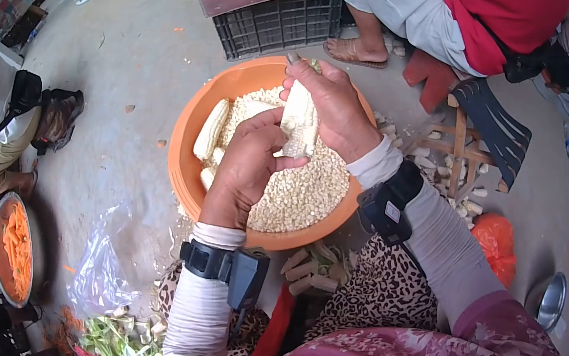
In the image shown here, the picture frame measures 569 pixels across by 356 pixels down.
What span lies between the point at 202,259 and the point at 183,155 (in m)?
0.418

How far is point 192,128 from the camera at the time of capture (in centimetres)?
63.7

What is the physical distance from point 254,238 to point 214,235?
392 millimetres

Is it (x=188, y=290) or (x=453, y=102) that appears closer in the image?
(x=188, y=290)

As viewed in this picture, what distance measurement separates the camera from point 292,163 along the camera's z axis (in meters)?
0.333

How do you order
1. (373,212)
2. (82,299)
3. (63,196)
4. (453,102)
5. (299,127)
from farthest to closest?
1. (63,196)
2. (82,299)
3. (453,102)
4. (299,127)
5. (373,212)

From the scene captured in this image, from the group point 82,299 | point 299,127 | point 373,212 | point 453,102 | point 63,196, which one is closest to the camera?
point 373,212

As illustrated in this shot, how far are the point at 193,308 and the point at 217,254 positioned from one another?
7.0 cm

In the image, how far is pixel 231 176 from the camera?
9.86 inches

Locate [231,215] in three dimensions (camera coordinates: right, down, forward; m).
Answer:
(-0.055, 0.039, 0.263)

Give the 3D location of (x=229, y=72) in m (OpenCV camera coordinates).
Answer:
(-0.148, -0.290, 0.653)

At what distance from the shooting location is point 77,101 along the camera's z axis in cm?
86.9

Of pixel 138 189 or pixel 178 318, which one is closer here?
pixel 178 318

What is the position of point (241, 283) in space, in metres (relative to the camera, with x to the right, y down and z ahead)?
(-0.043, 0.106, 0.241)

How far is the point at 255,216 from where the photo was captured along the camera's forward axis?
64.1cm

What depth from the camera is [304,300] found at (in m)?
0.633

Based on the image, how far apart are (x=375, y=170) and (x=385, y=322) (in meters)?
0.265

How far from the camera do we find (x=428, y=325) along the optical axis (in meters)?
0.326

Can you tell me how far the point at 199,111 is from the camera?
25.57 inches

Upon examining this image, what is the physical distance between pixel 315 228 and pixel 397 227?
382 mm

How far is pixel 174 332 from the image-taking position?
0.770 ft

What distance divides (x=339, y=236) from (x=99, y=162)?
921 mm

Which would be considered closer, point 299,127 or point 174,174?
point 299,127
